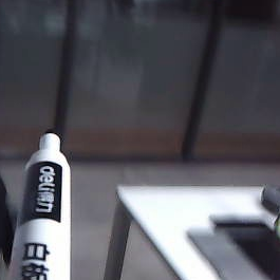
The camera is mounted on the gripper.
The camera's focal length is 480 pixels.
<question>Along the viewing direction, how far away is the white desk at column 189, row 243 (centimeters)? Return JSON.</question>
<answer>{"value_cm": 117.0}</answer>
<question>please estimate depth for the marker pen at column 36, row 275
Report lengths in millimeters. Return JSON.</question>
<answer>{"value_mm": 100}</answer>
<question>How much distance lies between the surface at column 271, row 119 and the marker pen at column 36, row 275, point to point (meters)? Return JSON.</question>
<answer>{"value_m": 3.633}</answer>
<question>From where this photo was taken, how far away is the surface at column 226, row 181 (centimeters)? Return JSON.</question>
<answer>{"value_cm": 351.7}</answer>
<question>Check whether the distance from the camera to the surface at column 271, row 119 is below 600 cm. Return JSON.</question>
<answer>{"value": true}</answer>
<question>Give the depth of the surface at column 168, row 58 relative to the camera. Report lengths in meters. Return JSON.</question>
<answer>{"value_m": 3.210}</answer>
